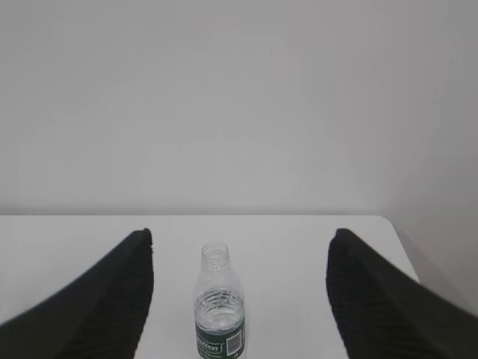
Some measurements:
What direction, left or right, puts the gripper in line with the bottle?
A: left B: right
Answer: A: left
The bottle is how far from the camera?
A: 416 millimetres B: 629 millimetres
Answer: A: 416 millimetres
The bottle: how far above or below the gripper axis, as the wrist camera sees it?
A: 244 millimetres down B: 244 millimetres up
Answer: A: 244 millimetres down
